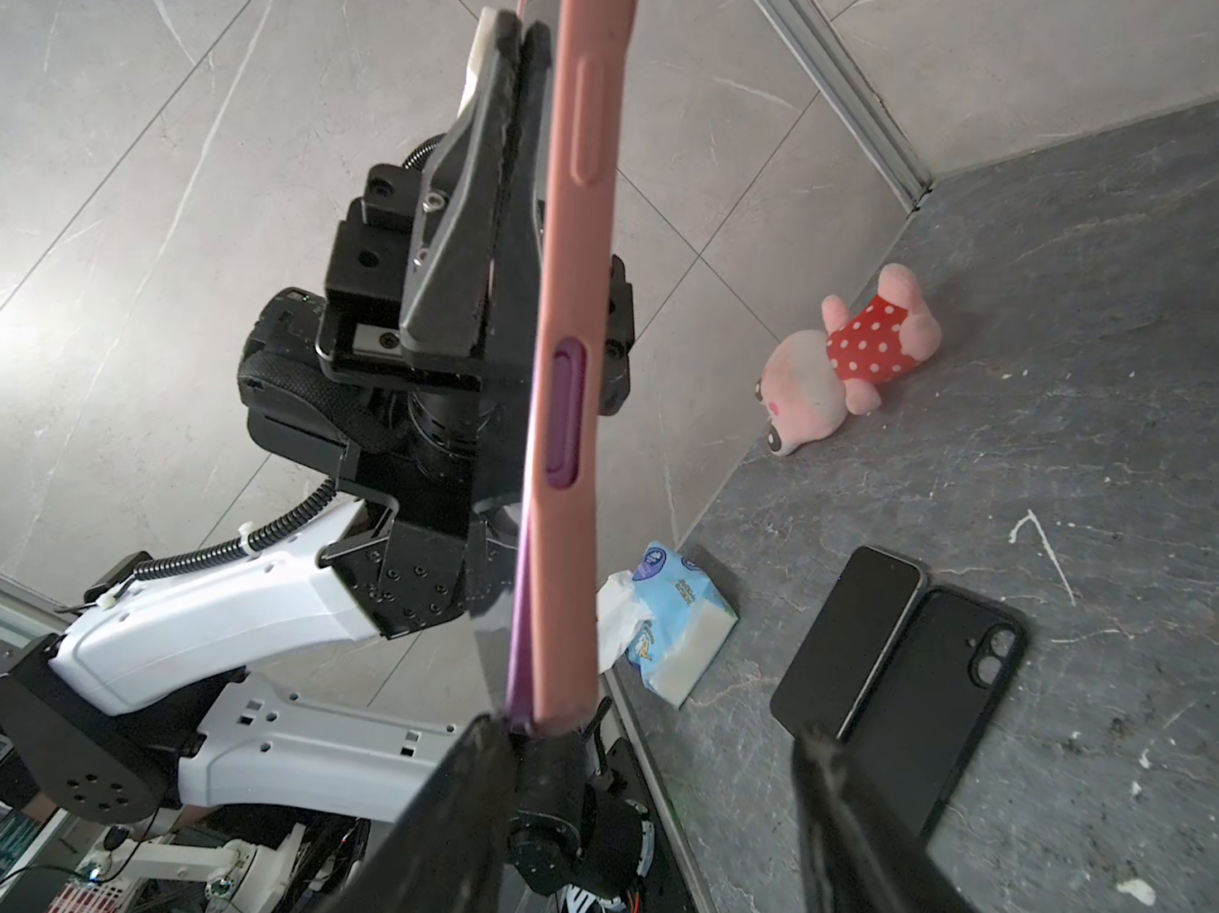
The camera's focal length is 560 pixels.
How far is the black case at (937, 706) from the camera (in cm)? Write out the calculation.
Real size ≈ 7.1 cm
Endpoints: (878, 675), (982, 731)
Size in pixels = √((982 − 878)² + (731 − 675)²) = 118 px
Depth = focal length × real size / size in pixels = 560 × 7.1 / 118 = 33.7 cm
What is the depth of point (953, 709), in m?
0.337
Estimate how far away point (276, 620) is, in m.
0.277
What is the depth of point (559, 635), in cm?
8.4
